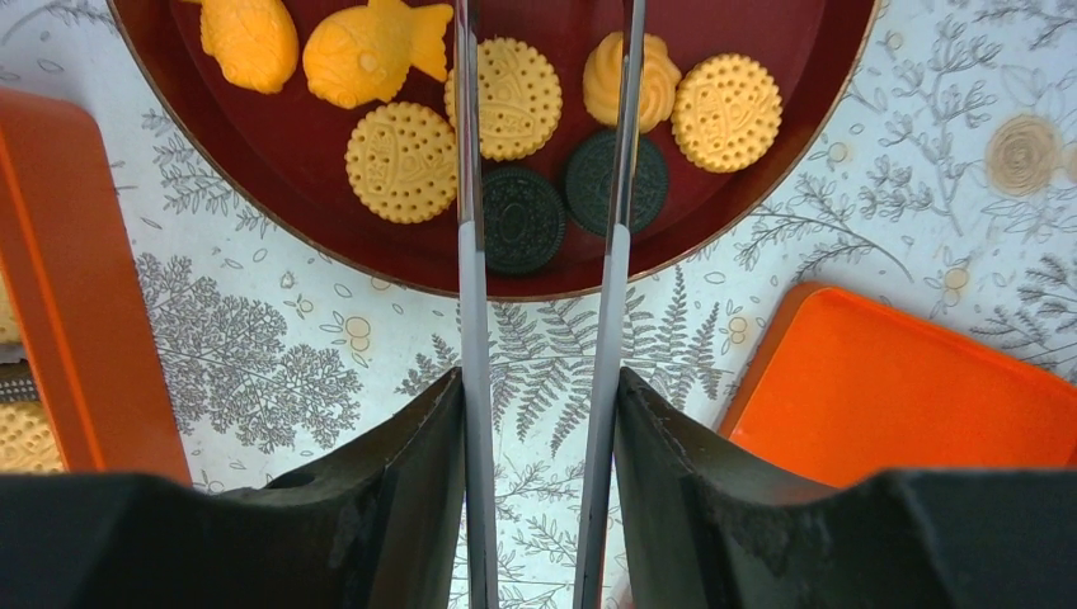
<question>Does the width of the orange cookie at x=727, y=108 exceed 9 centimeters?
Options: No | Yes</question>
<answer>No</answer>
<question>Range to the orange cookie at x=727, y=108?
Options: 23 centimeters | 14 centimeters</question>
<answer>23 centimeters</answer>
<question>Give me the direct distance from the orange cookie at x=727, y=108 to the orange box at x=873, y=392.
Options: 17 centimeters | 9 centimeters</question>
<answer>17 centimeters</answer>
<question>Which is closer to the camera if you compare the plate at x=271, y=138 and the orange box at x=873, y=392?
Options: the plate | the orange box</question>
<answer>the plate</answer>
